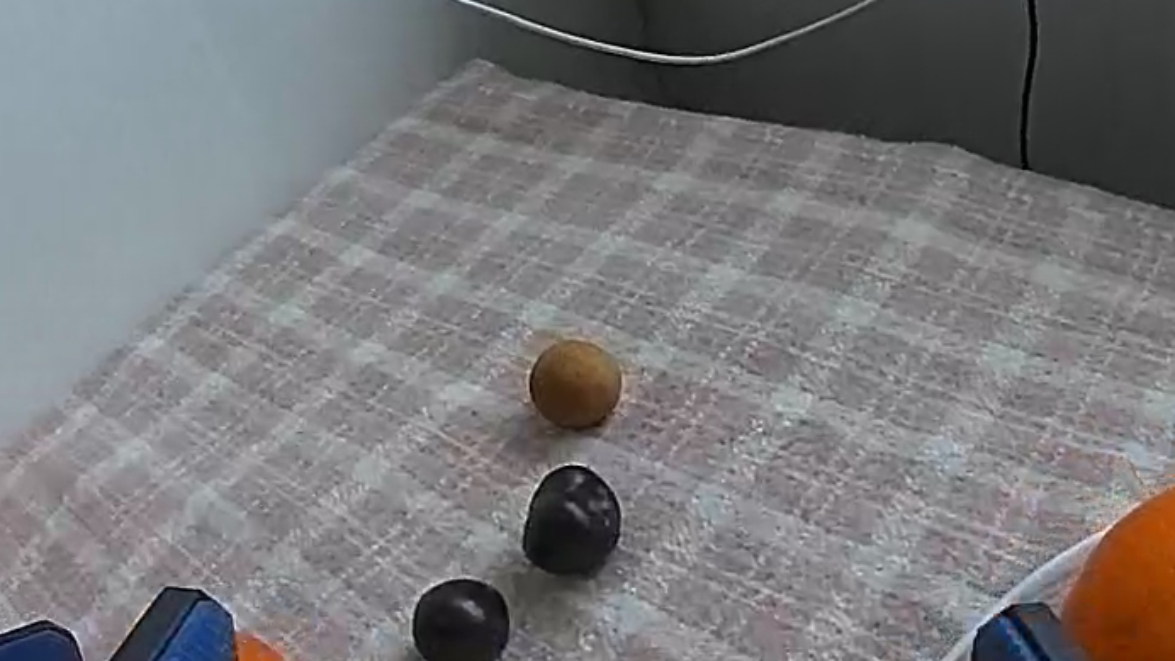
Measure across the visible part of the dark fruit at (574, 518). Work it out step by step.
True size ≈ 2.7 cm
Opposite edges: (559, 573), (589, 469)
Apparent size = √((589 - 559)² + (573 - 469)²) = 108 px
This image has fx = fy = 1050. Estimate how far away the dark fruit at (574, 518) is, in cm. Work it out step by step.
Depth = focal length · true size / apparent size = 1050 · 2.7 / 108 = 26.2 cm
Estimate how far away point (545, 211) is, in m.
0.39
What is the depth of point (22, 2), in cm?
34.0
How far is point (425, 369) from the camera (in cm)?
34.3
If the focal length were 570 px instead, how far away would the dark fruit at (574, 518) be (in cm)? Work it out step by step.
Depth = focal length · true size / apparent size = 570 · 2.7 / 108 = 14.2 cm
